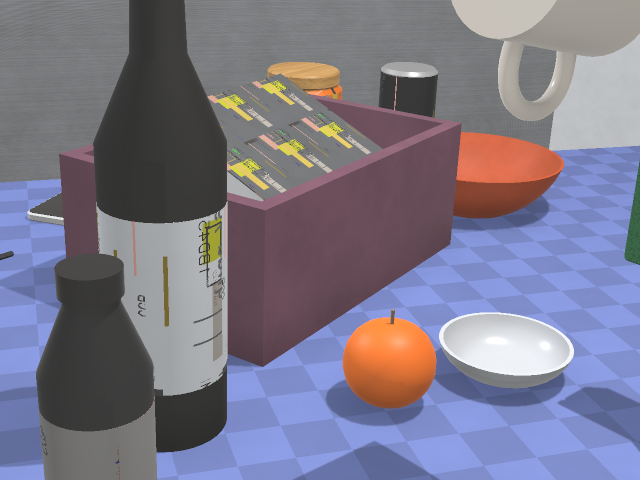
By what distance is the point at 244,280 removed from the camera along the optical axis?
0.667 m

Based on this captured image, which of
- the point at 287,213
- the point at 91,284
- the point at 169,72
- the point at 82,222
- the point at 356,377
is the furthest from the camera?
the point at 82,222

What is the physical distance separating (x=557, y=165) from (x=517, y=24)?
0.590 m

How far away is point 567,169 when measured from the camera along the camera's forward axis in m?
1.157

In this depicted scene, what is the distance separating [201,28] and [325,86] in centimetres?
43.5

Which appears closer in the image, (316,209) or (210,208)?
(210,208)

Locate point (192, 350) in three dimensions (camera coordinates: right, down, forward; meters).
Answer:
(-0.075, 0.065, 0.561)

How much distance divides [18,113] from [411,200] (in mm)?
718

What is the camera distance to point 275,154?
76.4 cm

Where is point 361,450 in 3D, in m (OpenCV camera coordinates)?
(0.026, 0.131, 0.590)

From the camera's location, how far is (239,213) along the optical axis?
2.136 feet

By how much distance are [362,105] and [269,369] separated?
1.104 feet

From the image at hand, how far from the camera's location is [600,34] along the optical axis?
0.458 m

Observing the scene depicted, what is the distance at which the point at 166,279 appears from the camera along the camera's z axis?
53.8 centimetres

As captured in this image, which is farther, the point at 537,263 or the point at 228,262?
the point at 537,263

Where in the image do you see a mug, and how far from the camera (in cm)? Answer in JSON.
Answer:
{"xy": [551, 32], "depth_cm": 43.8}

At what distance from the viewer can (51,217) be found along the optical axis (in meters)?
0.923

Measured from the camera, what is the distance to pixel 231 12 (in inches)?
53.37
